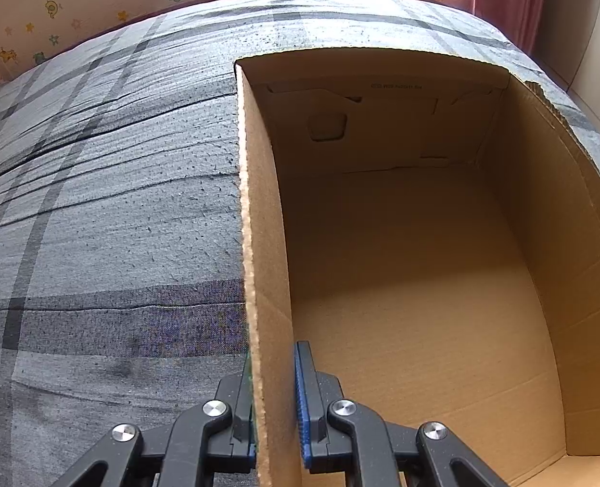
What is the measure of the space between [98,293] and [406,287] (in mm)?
234

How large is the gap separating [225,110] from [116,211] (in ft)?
0.539

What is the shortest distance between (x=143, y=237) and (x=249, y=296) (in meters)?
0.186

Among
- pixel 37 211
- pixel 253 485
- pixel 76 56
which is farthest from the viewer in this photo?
pixel 76 56

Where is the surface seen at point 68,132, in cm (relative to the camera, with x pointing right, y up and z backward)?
(-34.5, 18.4, -32.8)

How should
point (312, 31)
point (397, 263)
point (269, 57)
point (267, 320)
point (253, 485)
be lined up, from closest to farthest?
point (267, 320) → point (253, 485) → point (269, 57) → point (397, 263) → point (312, 31)

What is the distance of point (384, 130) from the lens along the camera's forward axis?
0.220 m

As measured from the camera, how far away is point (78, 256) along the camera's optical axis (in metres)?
0.214

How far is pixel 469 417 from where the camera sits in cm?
14.7

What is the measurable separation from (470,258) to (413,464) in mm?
185

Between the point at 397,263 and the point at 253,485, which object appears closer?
the point at 253,485

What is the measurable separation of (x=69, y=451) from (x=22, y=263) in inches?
7.99

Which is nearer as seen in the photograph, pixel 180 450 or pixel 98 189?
pixel 180 450

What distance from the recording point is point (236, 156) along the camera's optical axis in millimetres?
267

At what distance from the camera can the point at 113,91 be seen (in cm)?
37.7

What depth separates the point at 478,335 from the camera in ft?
0.575

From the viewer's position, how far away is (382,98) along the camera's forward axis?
0.195 m

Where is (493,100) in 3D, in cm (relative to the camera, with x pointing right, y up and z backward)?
(16.7, 12.6, -19.2)

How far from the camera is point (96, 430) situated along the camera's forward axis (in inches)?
5.37

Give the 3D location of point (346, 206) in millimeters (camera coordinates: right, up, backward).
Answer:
(36, 29, -231)

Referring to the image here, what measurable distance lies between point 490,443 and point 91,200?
0.407 meters

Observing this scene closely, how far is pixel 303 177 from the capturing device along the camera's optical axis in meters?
0.247

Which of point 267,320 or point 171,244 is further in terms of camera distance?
point 171,244
